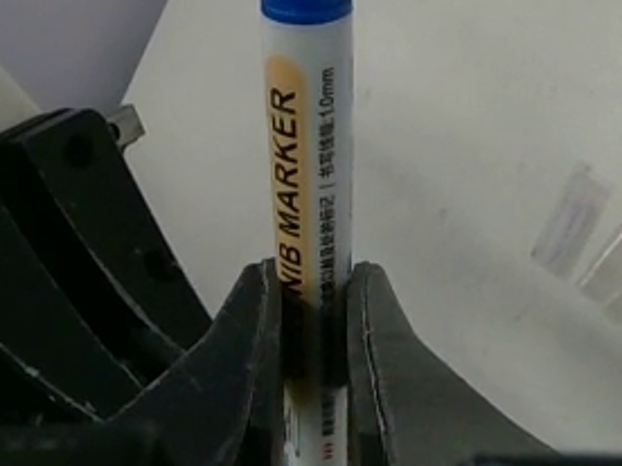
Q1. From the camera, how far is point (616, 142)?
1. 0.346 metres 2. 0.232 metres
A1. 1

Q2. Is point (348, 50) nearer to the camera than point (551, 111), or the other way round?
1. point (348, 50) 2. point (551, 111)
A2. 1

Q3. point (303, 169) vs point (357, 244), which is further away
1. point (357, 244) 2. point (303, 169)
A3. 1

